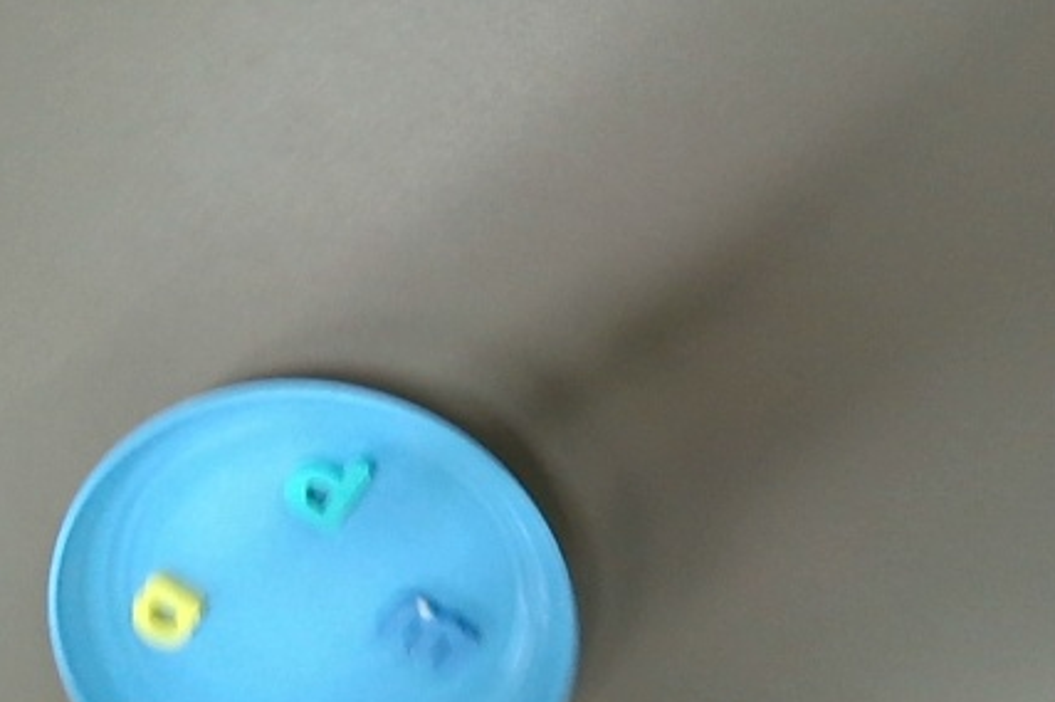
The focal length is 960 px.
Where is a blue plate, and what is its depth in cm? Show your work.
Location: (302, 579)
Edge pixels: (50, 616), (574, 616)
Size in pixels = 574 - 50 = 524 px
Real size ~ 19.9 cm
Depth = focal length * real size / size in pixels = 960 * 19.9 / 524 = 36.5 cm
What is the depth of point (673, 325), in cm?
36.0
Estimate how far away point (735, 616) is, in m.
0.393
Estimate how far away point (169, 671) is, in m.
0.387
